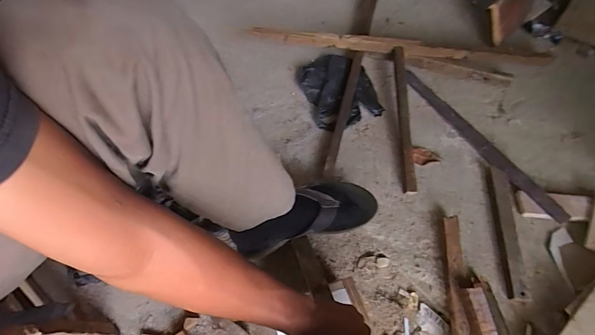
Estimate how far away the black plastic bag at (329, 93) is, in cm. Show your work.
Endpoints: (322, 55), (354, 124)
Real size ≈ 18.4 cm
Size in pixels = sqrt((354 - 322)^2 + (124 - 55)^2) = 76 px
Focal length ≈ 330 px
Depth = focal length * real size / size in pixels = 330 * 18.4 / 76 = 79.9 cm
